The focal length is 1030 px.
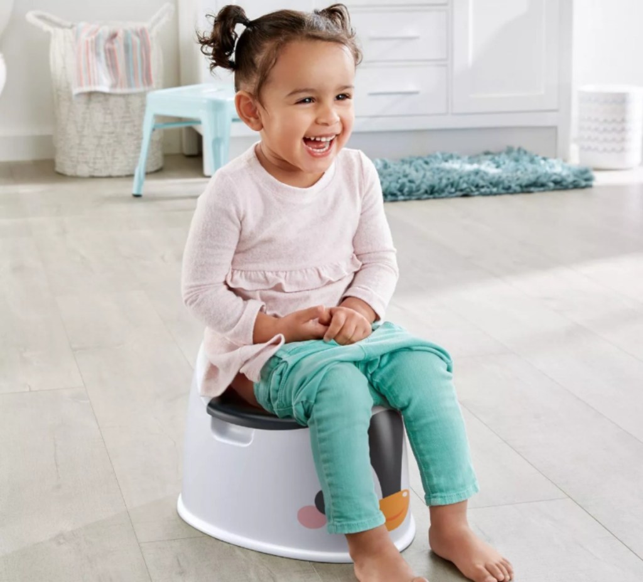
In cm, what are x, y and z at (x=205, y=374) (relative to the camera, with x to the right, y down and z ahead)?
(-14, 10, 126)

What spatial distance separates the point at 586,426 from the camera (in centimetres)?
151

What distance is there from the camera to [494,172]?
3.33 meters

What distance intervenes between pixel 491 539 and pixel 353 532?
0.20 meters

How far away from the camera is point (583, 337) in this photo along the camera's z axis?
1.90 metres

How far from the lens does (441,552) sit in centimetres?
116

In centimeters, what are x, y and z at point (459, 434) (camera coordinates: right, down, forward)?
(15, 16, 116)

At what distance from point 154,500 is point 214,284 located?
31 centimetres

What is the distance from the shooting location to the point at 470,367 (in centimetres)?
177

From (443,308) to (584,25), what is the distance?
2.40 metres

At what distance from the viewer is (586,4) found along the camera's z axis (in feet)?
13.3

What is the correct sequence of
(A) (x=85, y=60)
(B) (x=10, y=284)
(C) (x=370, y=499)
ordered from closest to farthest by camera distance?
(C) (x=370, y=499), (B) (x=10, y=284), (A) (x=85, y=60)

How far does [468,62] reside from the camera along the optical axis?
363cm

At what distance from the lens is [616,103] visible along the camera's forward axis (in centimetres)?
354

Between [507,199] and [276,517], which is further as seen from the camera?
[507,199]

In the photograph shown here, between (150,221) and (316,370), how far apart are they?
184 centimetres

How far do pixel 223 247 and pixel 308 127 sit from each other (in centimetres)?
17

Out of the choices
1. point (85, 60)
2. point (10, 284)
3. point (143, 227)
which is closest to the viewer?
point (10, 284)

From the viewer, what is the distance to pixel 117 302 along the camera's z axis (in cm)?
217

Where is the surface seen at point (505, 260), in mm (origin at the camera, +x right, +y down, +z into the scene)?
(439, -73, 2455)

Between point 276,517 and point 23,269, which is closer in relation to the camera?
point 276,517

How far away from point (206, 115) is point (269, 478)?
6.51 feet

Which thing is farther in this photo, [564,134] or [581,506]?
[564,134]
